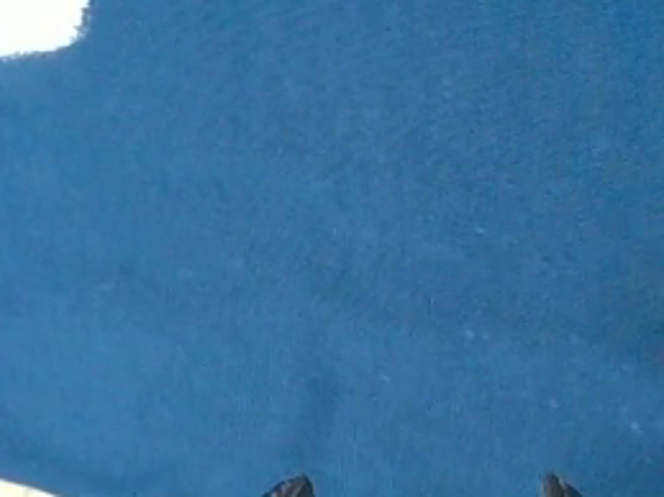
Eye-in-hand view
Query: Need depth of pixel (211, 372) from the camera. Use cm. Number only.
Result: 24.6
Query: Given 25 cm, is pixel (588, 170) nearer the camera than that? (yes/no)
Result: yes
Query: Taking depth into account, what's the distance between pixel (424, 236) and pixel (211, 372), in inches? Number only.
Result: 2.7
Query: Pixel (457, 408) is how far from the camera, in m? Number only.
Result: 0.212
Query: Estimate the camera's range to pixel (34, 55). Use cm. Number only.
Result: 26.3
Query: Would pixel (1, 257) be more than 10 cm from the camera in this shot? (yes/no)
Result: yes
